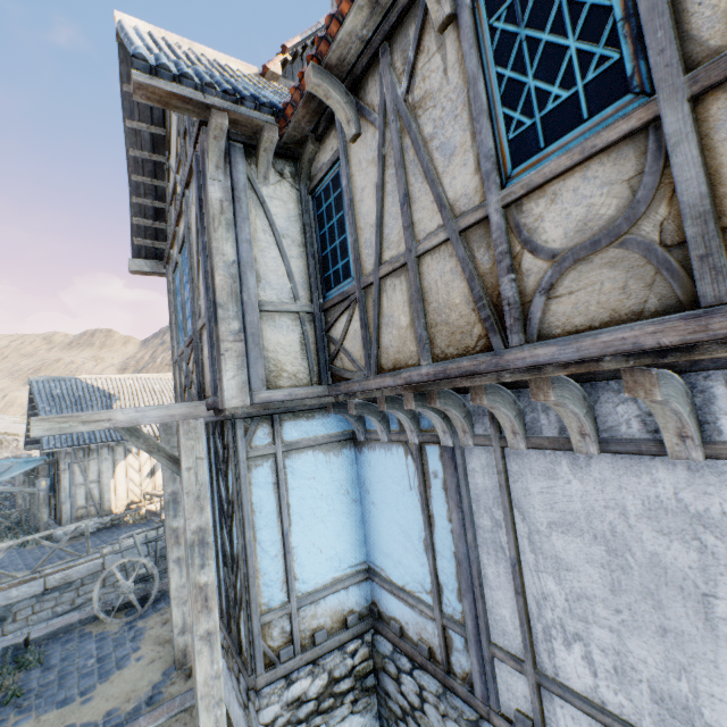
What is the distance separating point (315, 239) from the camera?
14.2ft

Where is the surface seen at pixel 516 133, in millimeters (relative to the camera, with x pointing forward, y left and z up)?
(2131, -896, 1348)

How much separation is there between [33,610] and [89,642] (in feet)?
17.4

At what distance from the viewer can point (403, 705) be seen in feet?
12.9

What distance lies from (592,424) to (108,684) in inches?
309

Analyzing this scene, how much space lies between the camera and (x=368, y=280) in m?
3.41

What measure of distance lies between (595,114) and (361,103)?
229 centimetres

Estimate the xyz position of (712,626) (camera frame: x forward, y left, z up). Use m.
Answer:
(1.95, -1.88, -1.41)

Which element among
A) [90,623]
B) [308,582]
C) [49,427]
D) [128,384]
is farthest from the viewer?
[128,384]

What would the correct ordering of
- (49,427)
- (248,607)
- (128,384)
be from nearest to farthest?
(49,427) → (248,607) → (128,384)

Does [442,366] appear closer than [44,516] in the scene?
Yes

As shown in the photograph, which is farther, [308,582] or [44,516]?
[44,516]

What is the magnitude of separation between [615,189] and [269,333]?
3149mm

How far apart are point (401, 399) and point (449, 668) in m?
2.71

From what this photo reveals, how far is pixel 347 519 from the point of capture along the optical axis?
4742 mm

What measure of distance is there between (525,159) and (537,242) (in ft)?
1.62

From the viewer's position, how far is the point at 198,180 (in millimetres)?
4016

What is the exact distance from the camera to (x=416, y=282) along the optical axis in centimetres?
285

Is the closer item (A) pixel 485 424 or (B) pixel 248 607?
(A) pixel 485 424

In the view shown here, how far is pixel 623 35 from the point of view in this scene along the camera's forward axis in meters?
1.67

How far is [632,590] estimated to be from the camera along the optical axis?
226cm

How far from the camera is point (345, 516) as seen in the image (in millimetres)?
4738

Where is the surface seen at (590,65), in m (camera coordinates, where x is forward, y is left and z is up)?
(1.79, -1.12, 1.47)
